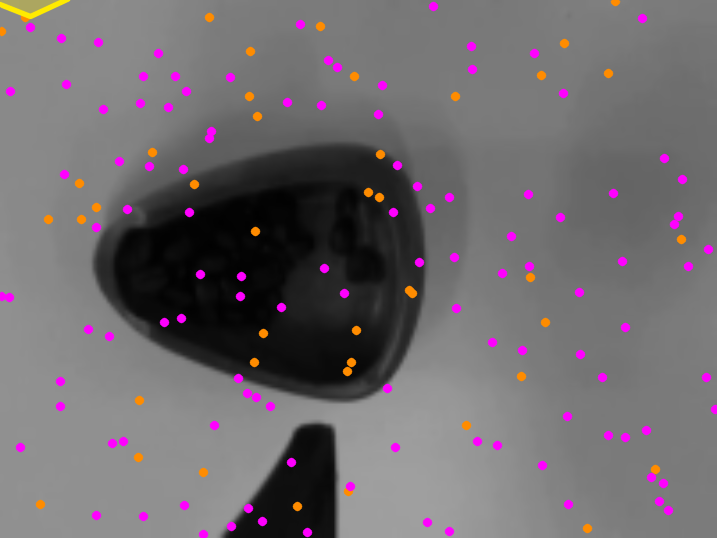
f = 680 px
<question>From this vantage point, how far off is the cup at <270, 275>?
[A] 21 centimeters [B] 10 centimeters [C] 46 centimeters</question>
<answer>A</answer>
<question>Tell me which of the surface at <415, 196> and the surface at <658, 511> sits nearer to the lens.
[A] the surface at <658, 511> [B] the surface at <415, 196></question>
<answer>B</answer>
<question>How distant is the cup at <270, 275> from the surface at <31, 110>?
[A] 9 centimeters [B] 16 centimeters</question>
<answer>A</answer>
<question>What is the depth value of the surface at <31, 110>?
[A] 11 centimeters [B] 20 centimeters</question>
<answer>B</answer>
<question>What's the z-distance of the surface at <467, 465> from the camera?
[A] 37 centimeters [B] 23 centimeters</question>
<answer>B</answer>
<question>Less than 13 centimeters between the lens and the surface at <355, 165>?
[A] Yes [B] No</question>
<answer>B</answer>
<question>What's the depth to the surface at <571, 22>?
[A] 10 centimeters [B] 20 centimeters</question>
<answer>B</answer>
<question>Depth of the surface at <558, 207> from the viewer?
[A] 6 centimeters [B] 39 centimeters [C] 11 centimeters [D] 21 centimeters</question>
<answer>D</answer>
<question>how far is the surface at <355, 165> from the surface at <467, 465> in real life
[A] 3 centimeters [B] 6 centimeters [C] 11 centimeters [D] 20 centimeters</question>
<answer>C</answer>
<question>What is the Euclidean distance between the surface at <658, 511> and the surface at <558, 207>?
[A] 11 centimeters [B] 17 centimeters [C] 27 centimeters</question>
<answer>A</answer>
